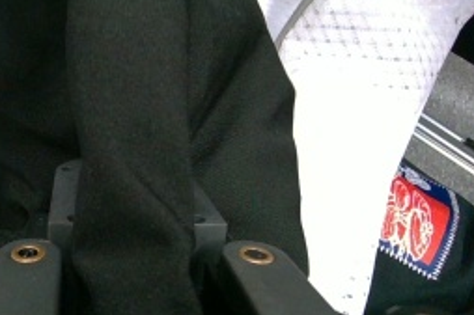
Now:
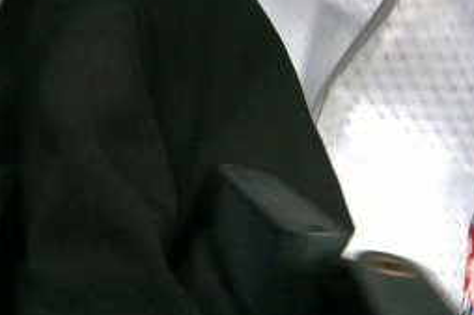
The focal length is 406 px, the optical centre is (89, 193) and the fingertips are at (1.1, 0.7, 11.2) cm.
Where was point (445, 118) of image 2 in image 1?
[382, 71]
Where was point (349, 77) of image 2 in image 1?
[300, 30]
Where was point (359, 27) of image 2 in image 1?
out of view
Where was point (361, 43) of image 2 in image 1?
out of view
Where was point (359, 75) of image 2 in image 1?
[308, 29]
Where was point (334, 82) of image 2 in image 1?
[287, 35]
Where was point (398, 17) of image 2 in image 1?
out of view
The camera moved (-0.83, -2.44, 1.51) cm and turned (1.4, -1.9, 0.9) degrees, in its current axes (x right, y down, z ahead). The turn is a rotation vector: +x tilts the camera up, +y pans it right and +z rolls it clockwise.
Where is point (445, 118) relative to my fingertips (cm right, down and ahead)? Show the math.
Match in image 1: (382, 71)
Lens distortion: small
With the camera's turn undone = (382, 71) rotated by (-1.4, 1.9, -0.9) degrees = (399, 74)
Shift in x = 399 - 445 = -46 px
Pixels from centre = 399 - 89 = 310 px
Depth = (focal length * move right - pixels from centre * move ahead) / shift = (406 * (-0.83) - 310 * 1.51) / (-46) = (-336.98 - 468.1) / (-46) = -805.08 / (-46) = 17.5 cm
Right of the camera ~ 15.5 cm
Down from the camera ~ -3.3 cm
Offset = (right, down, depth) - fingertips = (15.5, -3.3, 17.5) - (1.1, 0.7, 11.2) = (14.4, -4.0, 6.3) cm
If I closed now, would that point be between the fingertips? no
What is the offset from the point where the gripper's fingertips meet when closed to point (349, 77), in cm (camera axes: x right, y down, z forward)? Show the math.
Match in image 1: (300, 30)
Lens distortion: small
With the camera's turn undone = (300, 30) rotated by (-1.4, 1.9, -0.9) degrees = (313, 35)
Shift in y = 35 - 77 = -42 px
Pixels from centre = 35 - 193 = -158 px
Depth = (focal length * move down - pixels from centre * move ahead) / shift = (406 * (-2.44) - (-158) * 1.51) / (-42) = (-990.64 - (-238.58)) / (-42) = -752.06 / (-42) = 17.9 cm
Right of the camera ~ 11.6 cm
Down from the camera ~ -5.2 cm
Offset = (right, down, depth) - fingertips = (11.6, -5.2, 17.9) - (1.1, 0.7, 11.2) = (10.5, -5.9, 6.7) cm
If I closed now, would that point be between the fingertips? no
